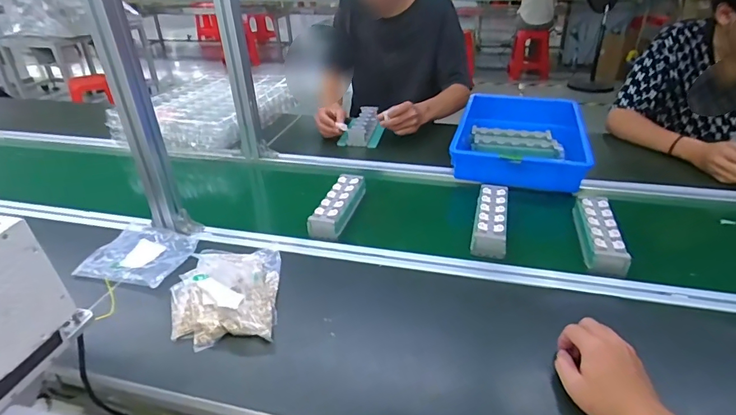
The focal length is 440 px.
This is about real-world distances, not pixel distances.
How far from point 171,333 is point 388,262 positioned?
359mm

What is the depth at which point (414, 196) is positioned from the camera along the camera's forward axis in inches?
43.30

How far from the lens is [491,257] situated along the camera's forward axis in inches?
30.41

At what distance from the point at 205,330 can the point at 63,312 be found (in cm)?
17.0

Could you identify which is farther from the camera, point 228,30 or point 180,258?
point 228,30

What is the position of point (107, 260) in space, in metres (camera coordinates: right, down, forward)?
(-0.460, 0.093, 0.770)

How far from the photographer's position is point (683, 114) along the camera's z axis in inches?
55.93

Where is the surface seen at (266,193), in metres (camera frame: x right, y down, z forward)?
(-0.280, -0.039, 1.201)

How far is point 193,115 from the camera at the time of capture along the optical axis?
4.101 ft

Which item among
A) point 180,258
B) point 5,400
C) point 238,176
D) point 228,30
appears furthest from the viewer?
point 238,176

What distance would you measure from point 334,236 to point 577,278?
0.427 metres

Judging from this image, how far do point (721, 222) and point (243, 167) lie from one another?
44.03 inches

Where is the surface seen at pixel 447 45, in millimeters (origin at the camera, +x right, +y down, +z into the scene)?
(278, -562, 1516)

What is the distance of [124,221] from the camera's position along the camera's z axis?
87.3 centimetres

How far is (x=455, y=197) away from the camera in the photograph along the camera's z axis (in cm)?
102.0

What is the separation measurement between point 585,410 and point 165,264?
26.12 inches

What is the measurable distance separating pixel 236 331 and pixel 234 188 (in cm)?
67.6

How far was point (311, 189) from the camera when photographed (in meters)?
1.161

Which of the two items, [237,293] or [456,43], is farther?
[456,43]

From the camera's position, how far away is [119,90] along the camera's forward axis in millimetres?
710

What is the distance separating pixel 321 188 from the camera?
1151 mm

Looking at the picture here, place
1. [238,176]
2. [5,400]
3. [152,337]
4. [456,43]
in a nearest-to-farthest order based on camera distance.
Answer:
[5,400]
[152,337]
[238,176]
[456,43]

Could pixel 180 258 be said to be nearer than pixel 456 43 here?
Yes
